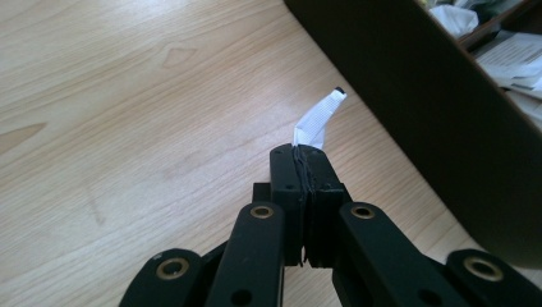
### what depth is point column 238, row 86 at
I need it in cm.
roughly 15.7 centimeters

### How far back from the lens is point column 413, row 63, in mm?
roughly 125 millimeters

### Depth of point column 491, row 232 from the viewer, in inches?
roughly 5.4 inches

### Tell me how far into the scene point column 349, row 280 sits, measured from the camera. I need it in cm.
roughly 7.1 centimeters

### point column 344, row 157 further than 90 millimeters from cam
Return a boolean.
true

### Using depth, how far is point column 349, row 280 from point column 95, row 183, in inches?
roughly 4.7 inches

